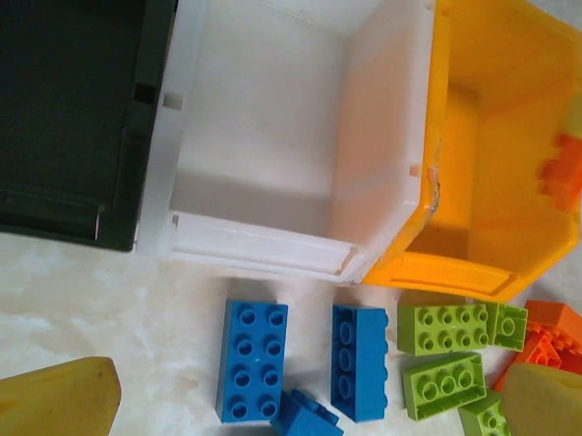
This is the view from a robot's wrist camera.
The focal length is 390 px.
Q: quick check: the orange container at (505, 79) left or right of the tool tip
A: Right.
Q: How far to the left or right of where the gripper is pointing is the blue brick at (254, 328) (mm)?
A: Something like 31 millimeters to the left.
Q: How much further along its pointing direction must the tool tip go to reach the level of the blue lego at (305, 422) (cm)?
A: The blue lego at (305, 422): 7.1 centimeters.
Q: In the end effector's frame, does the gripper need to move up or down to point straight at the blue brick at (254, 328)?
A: In gripper coordinates, the vertical direction toward the blue brick at (254, 328) is down.
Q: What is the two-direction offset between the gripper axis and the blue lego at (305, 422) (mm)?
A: To line the gripper up with the blue lego at (305, 422) in its own frame, it should move 3 millimeters to the left and 105 millimeters down.
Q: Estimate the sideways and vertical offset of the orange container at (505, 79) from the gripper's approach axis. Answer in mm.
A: You'd move 144 millimeters to the right and 54 millimeters up.
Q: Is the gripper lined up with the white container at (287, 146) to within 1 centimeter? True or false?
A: False
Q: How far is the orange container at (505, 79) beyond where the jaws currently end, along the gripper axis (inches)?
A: Roughly 9.4 inches ahead of the tips.
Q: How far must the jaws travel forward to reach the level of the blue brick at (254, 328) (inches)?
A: 3.8 inches along the approach axis.
